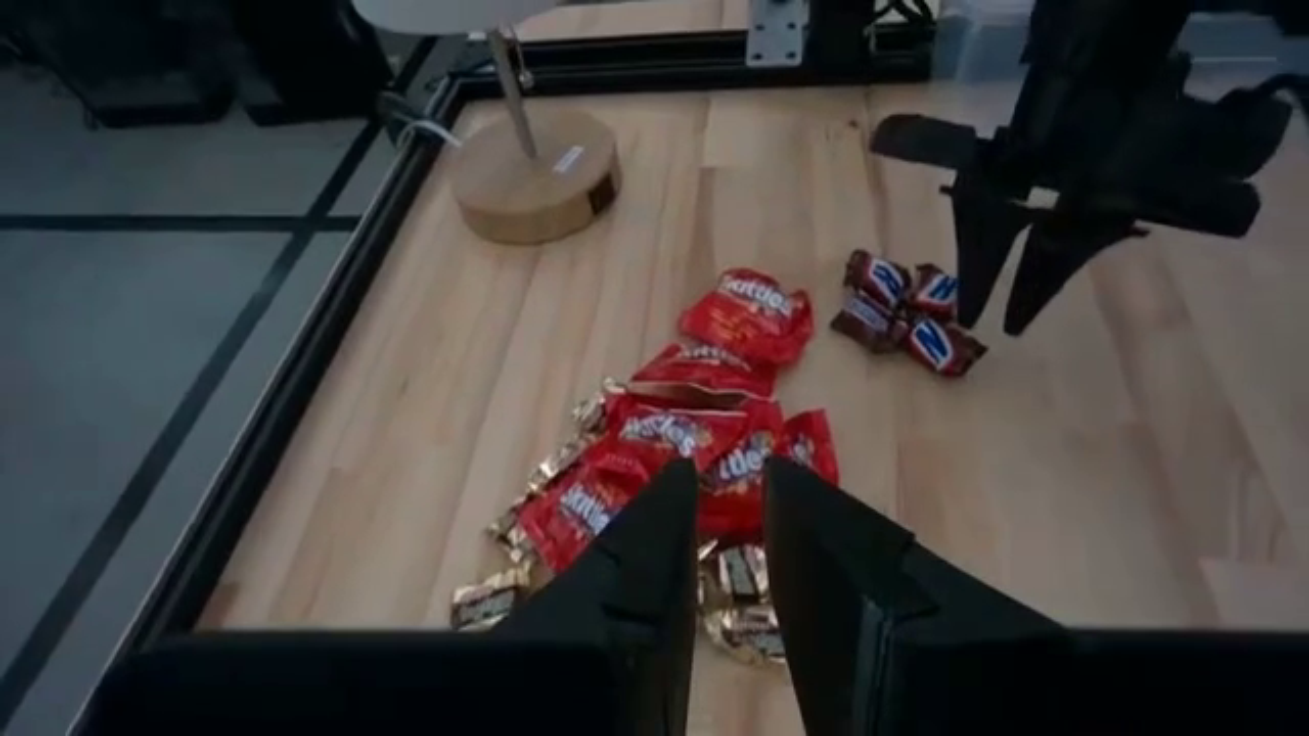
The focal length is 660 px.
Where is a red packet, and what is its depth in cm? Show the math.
Location: (747, 317)
Edge pixels: (705, 296), (809, 339)
Size in the image = √((809 - 705)² + (339 - 296)²) = 113 px
True size ≈ 7.4 cm
Distance from the camera = focal length × true size / size in the image = 660 × 7.4 / 113 = 43.2 cm
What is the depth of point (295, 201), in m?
2.043
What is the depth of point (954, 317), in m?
0.423
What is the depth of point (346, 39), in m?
2.095
